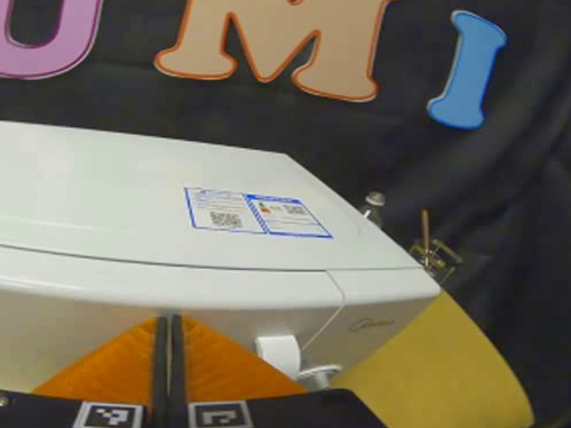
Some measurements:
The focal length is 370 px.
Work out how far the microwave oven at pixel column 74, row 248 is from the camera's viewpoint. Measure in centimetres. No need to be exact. The microwave oven at pixel column 74, row 248 sits about 14 centimetres away.
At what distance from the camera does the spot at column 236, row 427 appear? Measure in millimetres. That's 72 millimetres.
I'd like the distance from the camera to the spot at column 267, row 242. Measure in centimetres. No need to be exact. It's roughly 21 centimetres from the lens.
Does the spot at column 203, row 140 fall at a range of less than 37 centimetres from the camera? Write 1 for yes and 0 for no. 0
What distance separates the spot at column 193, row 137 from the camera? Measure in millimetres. It's about 552 millimetres away.
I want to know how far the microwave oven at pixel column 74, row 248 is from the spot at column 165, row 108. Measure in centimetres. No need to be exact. I get 43 centimetres.
